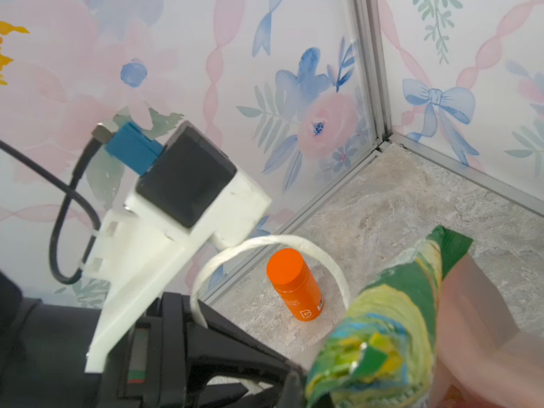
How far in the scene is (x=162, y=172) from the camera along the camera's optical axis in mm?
130

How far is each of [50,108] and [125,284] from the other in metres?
0.334

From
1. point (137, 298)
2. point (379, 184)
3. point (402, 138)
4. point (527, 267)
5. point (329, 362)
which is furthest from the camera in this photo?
point (402, 138)

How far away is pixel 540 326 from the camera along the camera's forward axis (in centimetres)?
37.5

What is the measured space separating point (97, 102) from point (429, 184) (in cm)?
50.3

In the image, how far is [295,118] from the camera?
59.2 cm

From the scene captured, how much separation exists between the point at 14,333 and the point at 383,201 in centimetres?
52.5

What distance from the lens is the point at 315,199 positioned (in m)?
0.687

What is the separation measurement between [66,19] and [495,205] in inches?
23.47

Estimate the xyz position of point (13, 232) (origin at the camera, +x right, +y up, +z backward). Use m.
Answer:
(-0.304, -0.032, -0.439)

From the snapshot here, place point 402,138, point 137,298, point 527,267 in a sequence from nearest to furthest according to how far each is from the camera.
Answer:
1. point 137,298
2. point 527,267
3. point 402,138

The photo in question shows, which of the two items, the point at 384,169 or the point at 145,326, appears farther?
the point at 384,169

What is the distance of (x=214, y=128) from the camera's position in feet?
1.683

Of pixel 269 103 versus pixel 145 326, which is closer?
pixel 145 326

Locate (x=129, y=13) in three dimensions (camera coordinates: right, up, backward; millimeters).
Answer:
(-157, 200, -393)

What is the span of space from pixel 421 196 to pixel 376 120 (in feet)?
0.670

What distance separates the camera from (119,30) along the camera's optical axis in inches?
15.62

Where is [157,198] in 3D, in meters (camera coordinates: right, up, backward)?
(-0.041, 0.002, -0.130)

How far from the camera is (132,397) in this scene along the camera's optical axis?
12.1cm

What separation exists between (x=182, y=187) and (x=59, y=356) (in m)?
0.078

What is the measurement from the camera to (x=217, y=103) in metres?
0.500

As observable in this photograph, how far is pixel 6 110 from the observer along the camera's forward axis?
1.232 ft

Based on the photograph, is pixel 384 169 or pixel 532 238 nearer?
pixel 532 238
